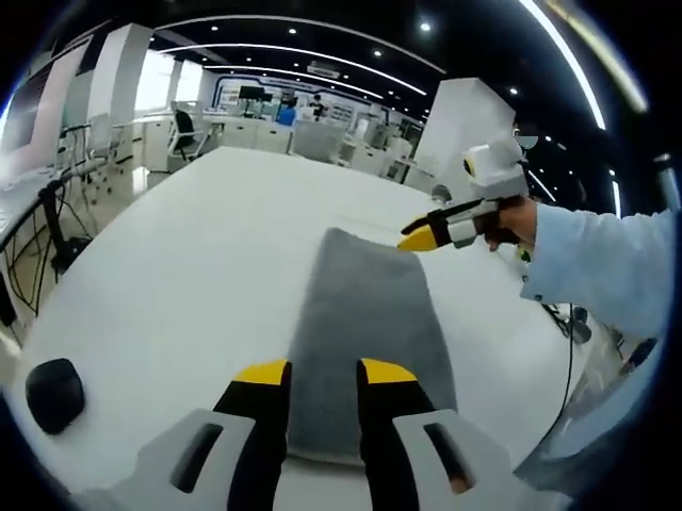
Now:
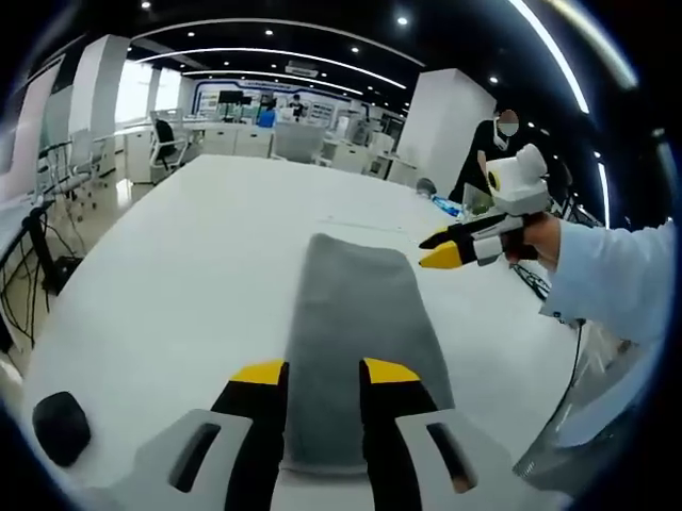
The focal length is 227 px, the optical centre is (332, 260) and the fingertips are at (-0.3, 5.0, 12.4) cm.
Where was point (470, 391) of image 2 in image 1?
[474, 391]
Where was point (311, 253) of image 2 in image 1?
[325, 247]
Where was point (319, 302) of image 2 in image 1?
[330, 294]
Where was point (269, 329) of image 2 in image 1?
[277, 319]
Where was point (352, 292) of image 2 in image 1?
[363, 287]
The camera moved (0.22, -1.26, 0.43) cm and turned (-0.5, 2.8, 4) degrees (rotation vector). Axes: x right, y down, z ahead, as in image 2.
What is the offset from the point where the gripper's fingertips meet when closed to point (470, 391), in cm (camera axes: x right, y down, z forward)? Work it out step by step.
In image 1: (474, 391)
Lens distortion: too large to triangulate
Depth by eye ~ 21.9 cm
Right of the camera ~ 18.0 cm
Down from the camera ~ 17.1 cm
Offset = (right, down, depth) - fingertips = (18.0, 17.1, 21.9) - (-0.3, 5.0, 12.4) = (18.3, 12.1, 9.5) cm
Is that point where the fingertips would close? no
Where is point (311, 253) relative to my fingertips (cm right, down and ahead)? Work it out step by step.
In image 1: (325, 247)
Lens distortion: small
With the camera's turn undone = (325, 247) rotated by (0.5, -2.8, -4) degrees = (313, 246)
Shift in y = 246 - 253 = -7 px, too small to triangulate
Depth by eye ~ 35.5 cm
Right of the camera = (x - centre x) * depth / focal length = (311 - 332) * 35.5 / 227 = -3.3 cm
Down from the camera = (y - centre y) * depth / focal length = (253 - 260) * 35.5 / 227 = -1.1 cm
Offset = (right, down, depth) - fingertips = (-3.3, -1.1, 35.5) - (-0.3, 5.0, 12.4) = (-3.0, -6.1, 23.1) cm
Is that point where the fingertips would close? no
